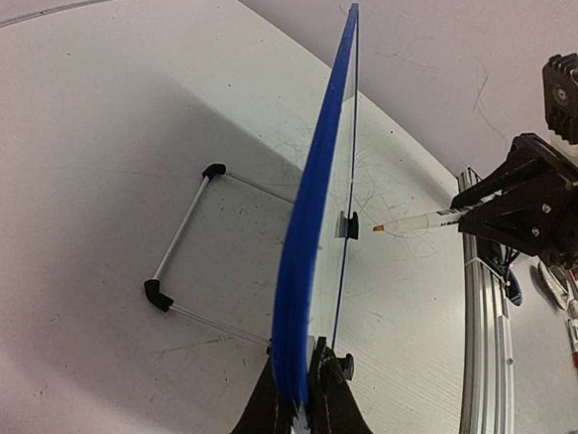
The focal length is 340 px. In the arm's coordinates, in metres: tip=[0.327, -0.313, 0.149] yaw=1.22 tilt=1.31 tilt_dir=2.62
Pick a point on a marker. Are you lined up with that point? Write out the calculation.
Marker: pixel (443, 217)
Where the gripper would land if it went straight down: (187, 409)
Gap right in the picture ≈ 0.102 m
Gap up in the picture ≈ 0.102 m
Picture right, in the arm's axes = (cos(yaw), sin(yaw)) = (cos(1.22), sin(1.22)) = (0.344, 0.939)
Picture up, in the arm's axes = (-sin(yaw), cos(yaw)) = (-0.939, 0.344)
Move = gap right * picture right + gap up * picture up = 0.102 * (0.344, 0.939) + 0.102 * (-0.939, 0.344) = (-0.061, 0.131) m
Target = tip + move = (0.327, -0.313) + (-0.061, 0.131) = (0.266, -0.182) m
Distance to move = sqrt((-0.061)^2 + 0.131^2) = 0.145 m
Lined up (within 0.02 m)? 0.145 >= 0.02, so no
